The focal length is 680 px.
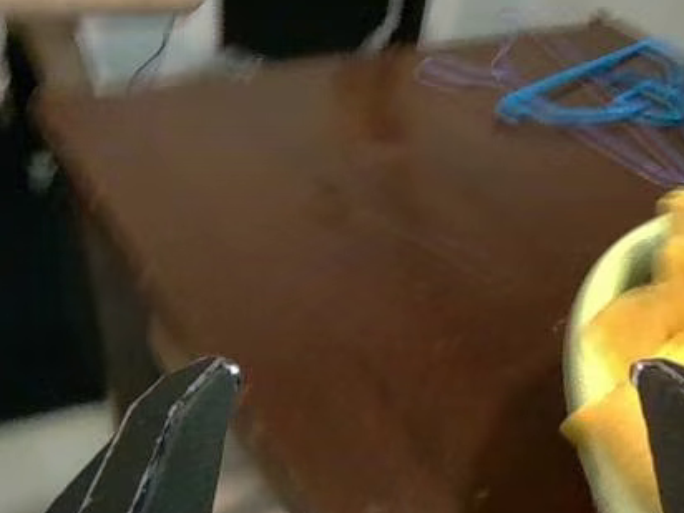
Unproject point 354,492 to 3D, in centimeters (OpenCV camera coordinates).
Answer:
(0.5, 9.8, 27.2)

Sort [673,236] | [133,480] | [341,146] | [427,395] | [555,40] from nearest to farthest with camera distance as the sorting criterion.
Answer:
1. [133,480]
2. [673,236]
3. [427,395]
4. [341,146]
5. [555,40]

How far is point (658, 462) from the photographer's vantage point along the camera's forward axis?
0.327 ft

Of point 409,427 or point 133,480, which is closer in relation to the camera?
point 133,480

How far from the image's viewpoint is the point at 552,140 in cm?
54.8

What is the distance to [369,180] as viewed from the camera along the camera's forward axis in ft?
1.557

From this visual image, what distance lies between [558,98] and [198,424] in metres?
0.599

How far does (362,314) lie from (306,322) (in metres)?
0.031

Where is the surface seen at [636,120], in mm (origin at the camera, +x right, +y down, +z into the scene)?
(266, -123, 596)

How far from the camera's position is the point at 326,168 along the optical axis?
481mm

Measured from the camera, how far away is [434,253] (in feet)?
1.352

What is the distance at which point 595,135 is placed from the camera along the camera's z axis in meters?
0.563

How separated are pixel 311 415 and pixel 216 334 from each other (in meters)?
0.070

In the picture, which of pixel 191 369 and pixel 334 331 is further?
pixel 334 331

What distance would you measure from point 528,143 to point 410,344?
0.265 metres

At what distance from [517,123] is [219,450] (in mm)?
514

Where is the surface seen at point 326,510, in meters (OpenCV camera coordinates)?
(-0.007, 0.103, 0.265)

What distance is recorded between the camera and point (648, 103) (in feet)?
2.067

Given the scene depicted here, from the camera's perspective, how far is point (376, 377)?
1.066 ft

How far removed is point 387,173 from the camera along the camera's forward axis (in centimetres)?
48.4

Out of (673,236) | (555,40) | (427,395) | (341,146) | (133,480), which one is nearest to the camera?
(133,480)

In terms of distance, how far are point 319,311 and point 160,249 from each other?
102 millimetres
